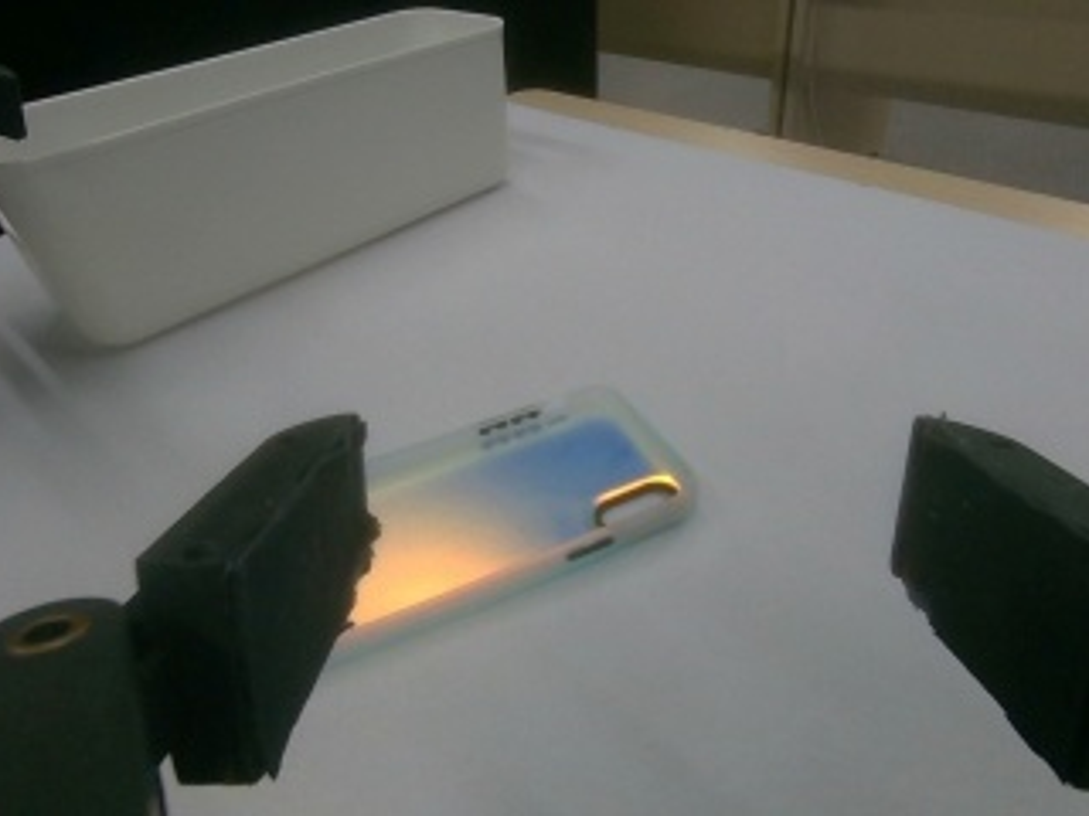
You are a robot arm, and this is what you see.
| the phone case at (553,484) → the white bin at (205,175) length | 22.2 cm |
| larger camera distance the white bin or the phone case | the white bin |
